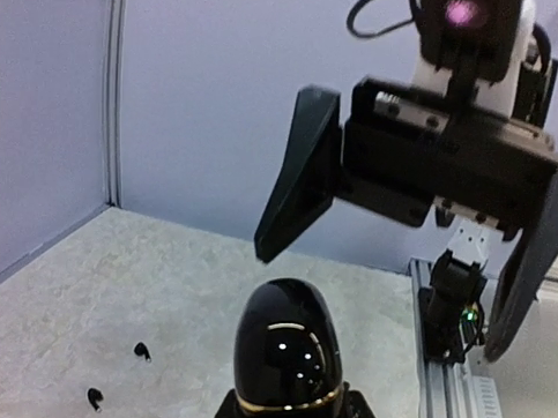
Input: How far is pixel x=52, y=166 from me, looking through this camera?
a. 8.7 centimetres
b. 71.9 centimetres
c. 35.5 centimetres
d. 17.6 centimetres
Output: b. 71.9 centimetres
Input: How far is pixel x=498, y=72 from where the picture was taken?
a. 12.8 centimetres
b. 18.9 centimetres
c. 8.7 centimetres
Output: a. 12.8 centimetres
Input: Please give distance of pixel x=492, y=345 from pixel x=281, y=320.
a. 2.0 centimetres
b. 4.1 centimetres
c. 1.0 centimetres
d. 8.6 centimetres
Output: d. 8.6 centimetres
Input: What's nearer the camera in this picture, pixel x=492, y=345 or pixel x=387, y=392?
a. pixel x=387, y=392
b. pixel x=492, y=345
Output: b. pixel x=492, y=345
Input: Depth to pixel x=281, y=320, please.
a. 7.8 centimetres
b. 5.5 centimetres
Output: a. 7.8 centimetres
